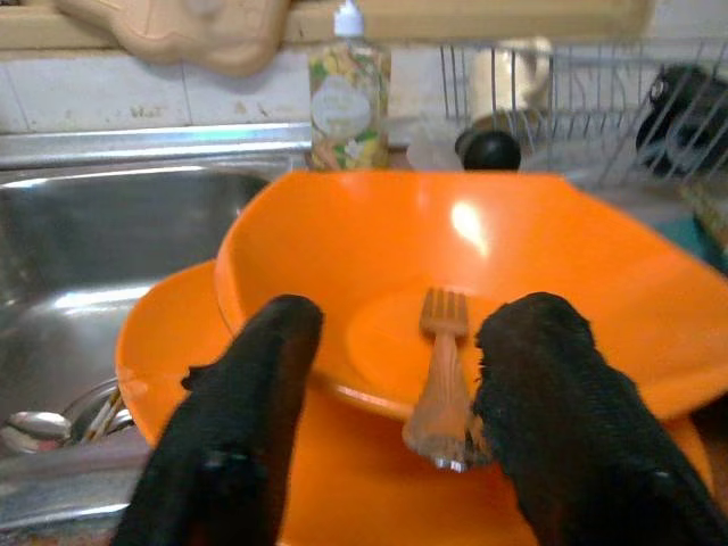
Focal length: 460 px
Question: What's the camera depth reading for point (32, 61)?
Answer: about 500mm

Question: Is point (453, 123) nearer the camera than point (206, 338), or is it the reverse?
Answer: point (206, 338)

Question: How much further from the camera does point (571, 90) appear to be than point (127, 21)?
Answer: about 100mm

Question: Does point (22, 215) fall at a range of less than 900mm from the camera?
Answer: yes

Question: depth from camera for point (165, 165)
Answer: about 490mm

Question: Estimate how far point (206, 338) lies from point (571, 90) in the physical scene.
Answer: about 563mm

